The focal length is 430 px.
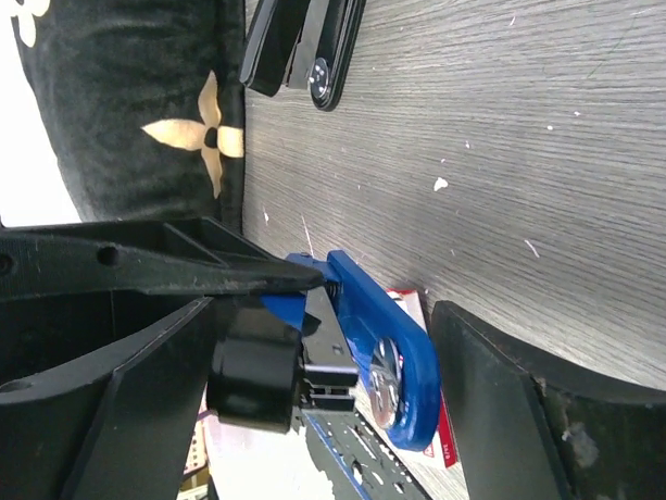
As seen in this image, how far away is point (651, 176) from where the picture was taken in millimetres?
144

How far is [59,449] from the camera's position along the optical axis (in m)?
0.061

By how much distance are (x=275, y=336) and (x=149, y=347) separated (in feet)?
0.119

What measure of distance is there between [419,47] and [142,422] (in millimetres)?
228

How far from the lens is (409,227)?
26.0 cm

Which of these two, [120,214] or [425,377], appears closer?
[425,377]

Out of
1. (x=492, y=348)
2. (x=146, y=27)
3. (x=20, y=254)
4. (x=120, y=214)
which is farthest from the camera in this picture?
(x=120, y=214)

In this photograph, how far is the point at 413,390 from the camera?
119 mm

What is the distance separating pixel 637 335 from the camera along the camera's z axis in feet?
0.498

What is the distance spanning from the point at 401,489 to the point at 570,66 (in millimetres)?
274

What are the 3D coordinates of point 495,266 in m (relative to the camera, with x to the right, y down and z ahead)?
(0.078, 0.008, 0.205)

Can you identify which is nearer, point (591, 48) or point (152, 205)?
point (591, 48)

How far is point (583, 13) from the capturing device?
15.8 centimetres

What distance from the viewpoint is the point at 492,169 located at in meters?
0.201

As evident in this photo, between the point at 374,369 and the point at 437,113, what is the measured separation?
0.492ft

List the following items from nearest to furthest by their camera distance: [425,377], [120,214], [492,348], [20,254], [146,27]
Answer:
[492,348] < [425,377] < [20,254] < [146,27] < [120,214]

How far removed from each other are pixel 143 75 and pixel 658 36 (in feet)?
1.504

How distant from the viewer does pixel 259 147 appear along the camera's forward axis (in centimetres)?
48.1

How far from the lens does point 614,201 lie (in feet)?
0.508

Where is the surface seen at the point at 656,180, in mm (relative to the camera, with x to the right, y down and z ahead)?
(108, -23, 143)

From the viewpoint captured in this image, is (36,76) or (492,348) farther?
(36,76)

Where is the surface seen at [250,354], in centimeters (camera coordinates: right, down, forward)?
(-2.3, 2.9, 11.6)

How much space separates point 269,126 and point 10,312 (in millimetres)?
333
